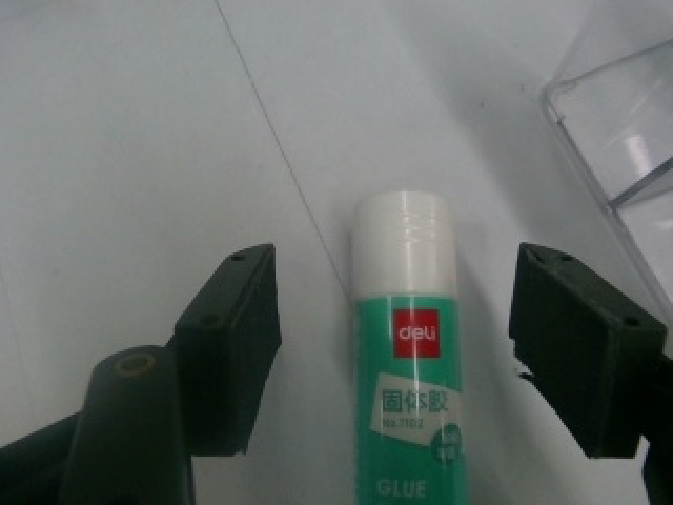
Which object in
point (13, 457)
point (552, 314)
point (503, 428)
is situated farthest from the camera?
point (503, 428)

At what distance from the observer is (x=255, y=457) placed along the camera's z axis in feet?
0.384

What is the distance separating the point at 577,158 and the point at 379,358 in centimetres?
8.5

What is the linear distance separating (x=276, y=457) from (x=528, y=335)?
70 millimetres

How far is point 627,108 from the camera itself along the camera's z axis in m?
0.132

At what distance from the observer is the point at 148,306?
5.15 inches

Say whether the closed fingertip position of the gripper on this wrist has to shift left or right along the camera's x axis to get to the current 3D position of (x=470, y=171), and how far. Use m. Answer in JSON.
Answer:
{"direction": "right", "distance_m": 0.026}

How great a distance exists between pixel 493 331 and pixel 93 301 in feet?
0.368

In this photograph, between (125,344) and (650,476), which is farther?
(125,344)

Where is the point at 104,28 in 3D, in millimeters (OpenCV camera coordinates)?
(-79, -76, 158)

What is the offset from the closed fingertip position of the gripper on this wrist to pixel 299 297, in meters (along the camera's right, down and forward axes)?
(-0.023, 0.004, 0.015)

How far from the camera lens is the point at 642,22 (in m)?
0.139

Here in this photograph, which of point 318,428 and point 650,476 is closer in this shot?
point 650,476

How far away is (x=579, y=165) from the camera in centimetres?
12.9

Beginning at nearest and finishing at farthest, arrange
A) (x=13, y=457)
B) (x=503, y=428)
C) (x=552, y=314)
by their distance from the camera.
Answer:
(x=13, y=457) < (x=552, y=314) < (x=503, y=428)

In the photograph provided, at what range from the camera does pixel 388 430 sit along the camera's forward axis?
0.092 meters

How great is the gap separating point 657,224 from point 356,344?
0.297 ft

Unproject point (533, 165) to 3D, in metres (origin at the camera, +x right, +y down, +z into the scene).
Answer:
(0.057, -0.025, 0.130)

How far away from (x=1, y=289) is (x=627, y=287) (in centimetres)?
17.7

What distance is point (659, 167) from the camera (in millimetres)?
126

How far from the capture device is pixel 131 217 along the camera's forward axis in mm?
138

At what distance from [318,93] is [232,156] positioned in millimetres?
33

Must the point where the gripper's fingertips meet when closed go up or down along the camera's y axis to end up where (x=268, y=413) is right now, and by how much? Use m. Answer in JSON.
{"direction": "down", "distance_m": 0.034}

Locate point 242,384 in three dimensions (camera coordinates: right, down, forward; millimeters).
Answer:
(-15, 21, 75)

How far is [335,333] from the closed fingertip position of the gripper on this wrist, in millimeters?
22

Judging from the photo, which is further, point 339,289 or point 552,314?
point 339,289

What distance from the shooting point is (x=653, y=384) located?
66 millimetres
